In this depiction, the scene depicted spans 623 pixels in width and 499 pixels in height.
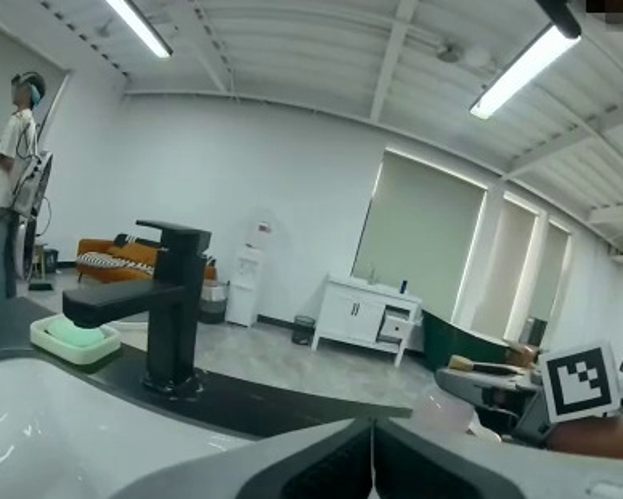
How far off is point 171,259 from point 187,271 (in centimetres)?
2.1

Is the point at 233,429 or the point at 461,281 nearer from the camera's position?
the point at 233,429

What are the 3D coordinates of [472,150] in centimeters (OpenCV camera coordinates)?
(198.7, -139.6, 266.8)

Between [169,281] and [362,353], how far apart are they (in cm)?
270.2

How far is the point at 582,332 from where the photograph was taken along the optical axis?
233.2 cm

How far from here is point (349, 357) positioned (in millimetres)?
2421

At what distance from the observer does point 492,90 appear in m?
1.463

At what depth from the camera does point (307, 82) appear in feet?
9.207

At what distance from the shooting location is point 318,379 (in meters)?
1.817

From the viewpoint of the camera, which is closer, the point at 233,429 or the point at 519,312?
the point at 233,429

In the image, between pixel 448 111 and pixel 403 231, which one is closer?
pixel 448 111

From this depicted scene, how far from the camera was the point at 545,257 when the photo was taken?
8.863 ft

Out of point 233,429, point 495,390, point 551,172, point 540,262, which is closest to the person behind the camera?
point 495,390

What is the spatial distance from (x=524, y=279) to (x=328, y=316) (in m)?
3.070

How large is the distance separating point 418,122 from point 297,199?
70.20 inches

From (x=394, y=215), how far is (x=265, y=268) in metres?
1.762

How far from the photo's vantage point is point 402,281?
299.1 cm

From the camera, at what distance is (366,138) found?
3.099 m

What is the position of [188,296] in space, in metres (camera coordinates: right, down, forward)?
(-0.135, 0.046, 0.258)

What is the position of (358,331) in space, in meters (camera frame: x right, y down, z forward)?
(0.482, 0.860, 2.415)

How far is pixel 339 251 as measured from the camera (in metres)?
3.044

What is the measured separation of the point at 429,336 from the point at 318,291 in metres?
1.470

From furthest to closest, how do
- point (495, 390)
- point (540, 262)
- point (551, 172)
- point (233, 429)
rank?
point (540, 262), point (551, 172), point (233, 429), point (495, 390)
